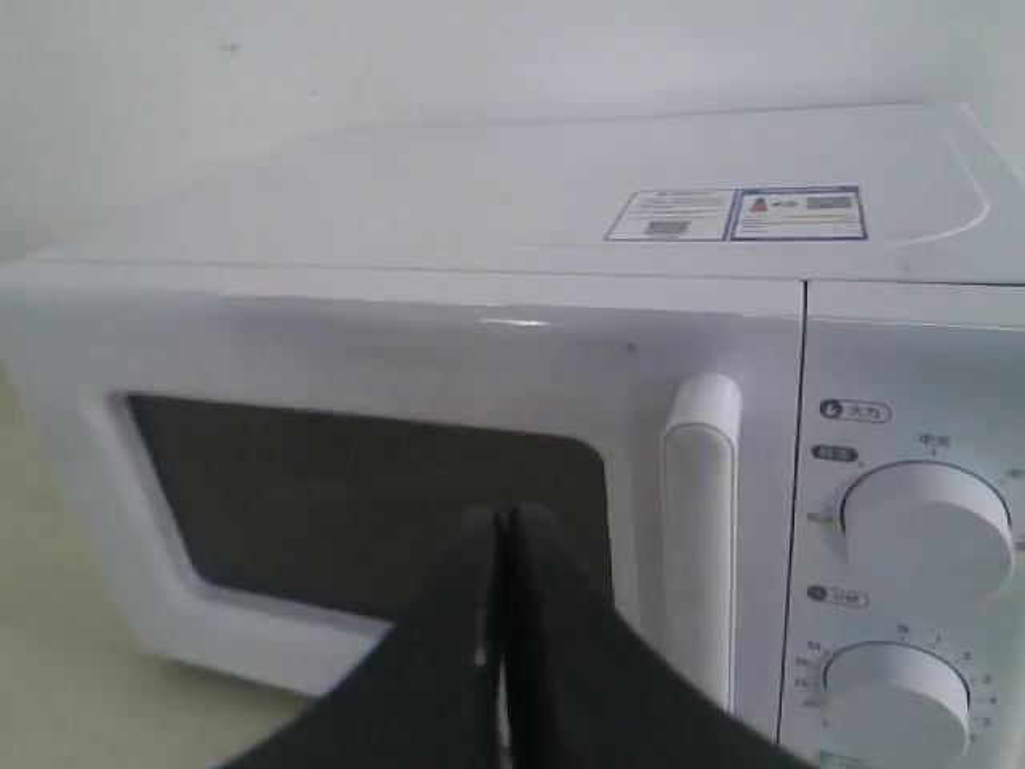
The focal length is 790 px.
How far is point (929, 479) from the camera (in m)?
0.236
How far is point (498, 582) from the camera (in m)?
0.095
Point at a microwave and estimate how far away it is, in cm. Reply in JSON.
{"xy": [721, 337], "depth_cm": 24.1}
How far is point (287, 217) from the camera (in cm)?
38.8
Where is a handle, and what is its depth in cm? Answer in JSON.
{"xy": [702, 428], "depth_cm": 22.6}
